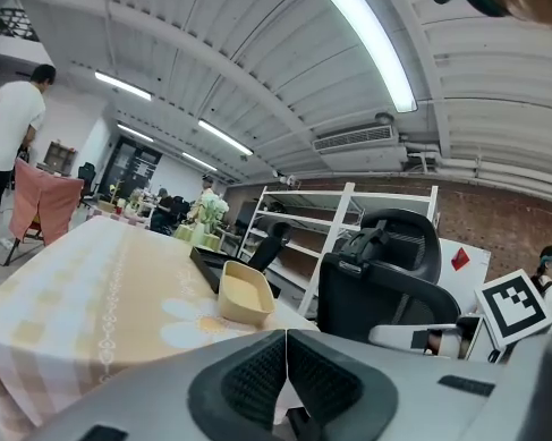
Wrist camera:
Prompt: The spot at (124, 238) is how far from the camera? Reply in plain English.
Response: The spot at (124, 238) appears at a camera distance of 47.7 centimeters.

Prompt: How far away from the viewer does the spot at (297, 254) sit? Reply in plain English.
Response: The spot at (297, 254) lies at roughly 298.4 centimeters from the camera.

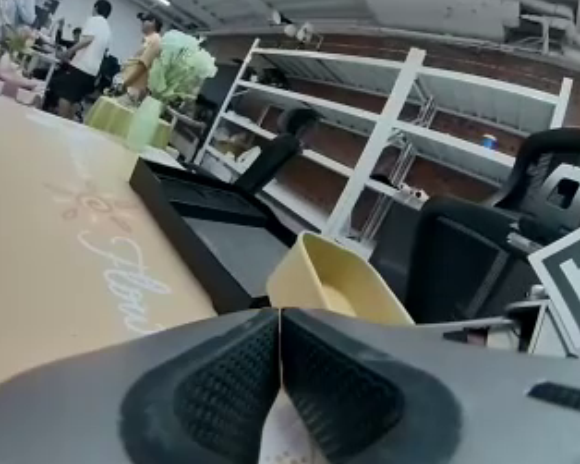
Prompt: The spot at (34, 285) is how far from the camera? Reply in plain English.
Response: The spot at (34, 285) appears at a camera distance of 14.7 centimeters.

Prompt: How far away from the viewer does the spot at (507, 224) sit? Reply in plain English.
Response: The spot at (507, 224) lies at roughly 32.3 centimeters from the camera.

